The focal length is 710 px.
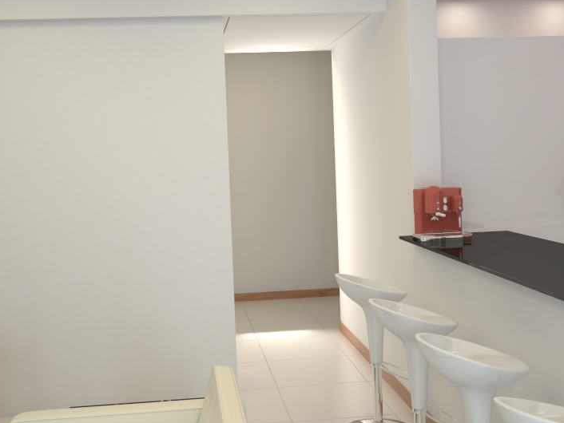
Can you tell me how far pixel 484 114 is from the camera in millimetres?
4878

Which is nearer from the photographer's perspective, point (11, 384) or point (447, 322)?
point (447, 322)

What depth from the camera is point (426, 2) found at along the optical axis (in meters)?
4.58

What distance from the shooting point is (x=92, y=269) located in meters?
4.96

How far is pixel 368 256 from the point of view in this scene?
19.3ft

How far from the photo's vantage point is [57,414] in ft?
9.56

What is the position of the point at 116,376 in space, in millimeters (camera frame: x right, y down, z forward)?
(-1182, 1174, 5044)

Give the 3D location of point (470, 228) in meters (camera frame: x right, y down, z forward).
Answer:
(1.29, 0.12, 4.93)

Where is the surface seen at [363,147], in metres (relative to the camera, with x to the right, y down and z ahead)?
(0.67, -0.53, 5.88)

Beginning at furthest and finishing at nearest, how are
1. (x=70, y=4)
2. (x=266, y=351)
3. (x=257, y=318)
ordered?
(x=257, y=318)
(x=266, y=351)
(x=70, y=4)

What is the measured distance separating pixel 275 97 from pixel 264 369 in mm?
3731

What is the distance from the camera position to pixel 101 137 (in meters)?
4.90

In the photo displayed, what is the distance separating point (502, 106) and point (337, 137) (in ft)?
7.01

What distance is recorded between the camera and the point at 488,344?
12.0ft

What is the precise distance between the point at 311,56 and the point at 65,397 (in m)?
5.11

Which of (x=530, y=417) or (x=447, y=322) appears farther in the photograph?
(x=447, y=322)

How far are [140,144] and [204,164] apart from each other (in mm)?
478

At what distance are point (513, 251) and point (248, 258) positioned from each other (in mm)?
5015

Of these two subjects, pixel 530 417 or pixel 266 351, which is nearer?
pixel 530 417

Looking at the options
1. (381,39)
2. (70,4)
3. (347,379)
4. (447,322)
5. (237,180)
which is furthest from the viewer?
(237,180)

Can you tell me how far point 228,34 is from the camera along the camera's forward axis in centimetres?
568

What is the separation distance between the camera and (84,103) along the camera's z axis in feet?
16.0

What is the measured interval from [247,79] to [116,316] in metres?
4.21
